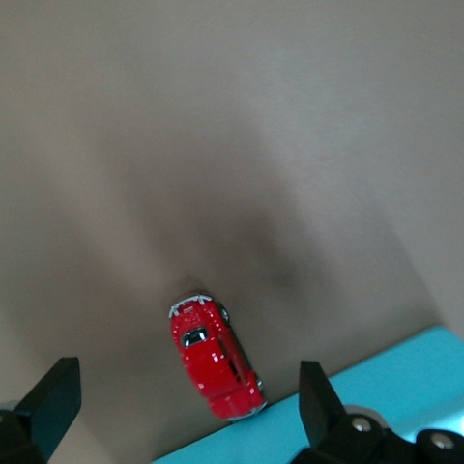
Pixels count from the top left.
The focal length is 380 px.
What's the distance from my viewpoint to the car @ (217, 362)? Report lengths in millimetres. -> 282 millimetres
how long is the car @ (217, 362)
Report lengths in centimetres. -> 10.8 centimetres
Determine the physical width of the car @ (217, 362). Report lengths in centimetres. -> 4.5 centimetres
